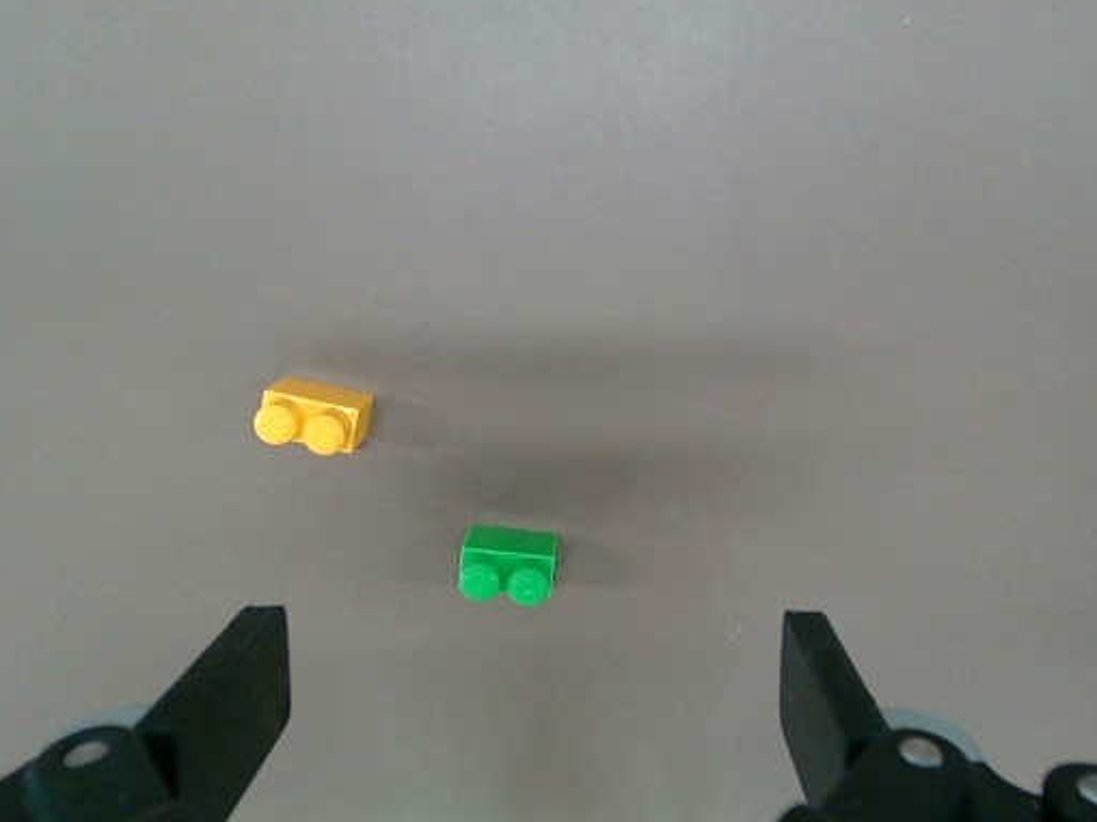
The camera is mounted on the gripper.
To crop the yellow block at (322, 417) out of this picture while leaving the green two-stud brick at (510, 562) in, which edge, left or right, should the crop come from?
left
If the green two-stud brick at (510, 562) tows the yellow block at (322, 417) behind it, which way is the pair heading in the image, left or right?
right
